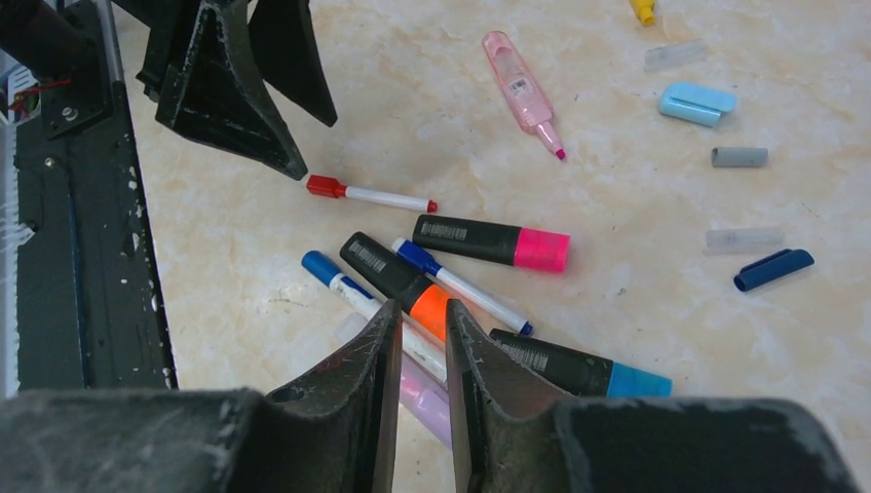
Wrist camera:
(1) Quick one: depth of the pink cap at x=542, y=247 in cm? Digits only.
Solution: 28.4
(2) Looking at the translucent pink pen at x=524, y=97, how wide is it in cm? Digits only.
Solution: 2.6
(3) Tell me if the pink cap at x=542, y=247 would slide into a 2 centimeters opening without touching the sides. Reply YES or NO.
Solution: NO.
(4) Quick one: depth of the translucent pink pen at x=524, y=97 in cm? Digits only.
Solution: 33.5
